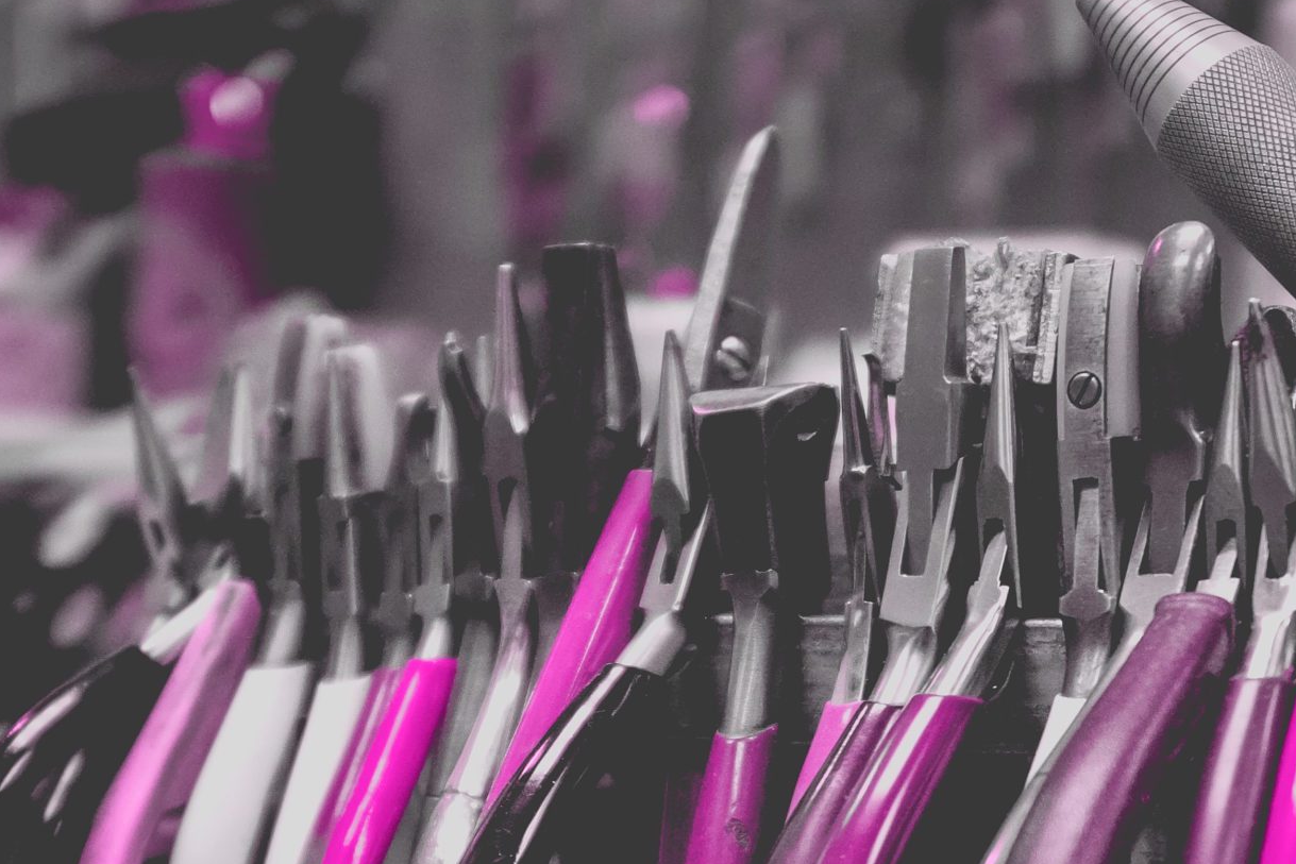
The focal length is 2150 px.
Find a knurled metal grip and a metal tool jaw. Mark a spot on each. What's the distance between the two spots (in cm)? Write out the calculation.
Knurled metal grip: at (1246, 135), depth ≈ 29.3 cm
Metal tool jaw: at (925, 464), depth ≈ 30.5 cm
Gap in the image plane ≈ 6.1 cm
Depth gap = 30.5 - 29.3 = 1.2 cm
Total distance = √(gap in the image plane² + depth gap²) = √(6.1² + 1.2²) = 6.2 cm
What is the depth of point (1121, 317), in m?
0.298
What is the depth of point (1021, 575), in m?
0.300
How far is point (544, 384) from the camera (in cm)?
35.0
